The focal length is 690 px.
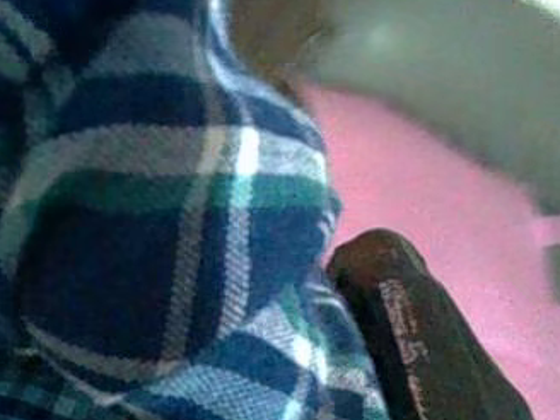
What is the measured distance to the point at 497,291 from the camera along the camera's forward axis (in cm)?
70.6

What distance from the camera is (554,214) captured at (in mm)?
828

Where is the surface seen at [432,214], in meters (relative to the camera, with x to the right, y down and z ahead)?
(0.150, 0.005, 0.692)

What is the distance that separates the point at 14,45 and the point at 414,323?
4.9 cm

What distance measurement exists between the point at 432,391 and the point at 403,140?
2.204 ft

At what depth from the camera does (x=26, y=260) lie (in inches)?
2.39

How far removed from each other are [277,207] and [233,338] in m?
0.012

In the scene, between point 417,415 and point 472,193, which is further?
point 472,193

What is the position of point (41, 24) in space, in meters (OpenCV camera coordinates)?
(-0.023, -0.018, 0.066)

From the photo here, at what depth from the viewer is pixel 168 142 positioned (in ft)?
0.192

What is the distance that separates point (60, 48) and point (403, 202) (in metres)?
0.621

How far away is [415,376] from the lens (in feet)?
0.225

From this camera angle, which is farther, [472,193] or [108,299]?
[472,193]

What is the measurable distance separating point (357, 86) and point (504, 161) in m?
0.223

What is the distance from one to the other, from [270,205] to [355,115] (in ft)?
2.128

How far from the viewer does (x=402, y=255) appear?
8.5 cm

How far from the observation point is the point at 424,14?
0.714m

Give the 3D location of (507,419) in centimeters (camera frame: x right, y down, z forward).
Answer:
(2.2, 2.0, 6.8)

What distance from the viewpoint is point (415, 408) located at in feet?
0.217

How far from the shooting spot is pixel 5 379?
0.090 metres
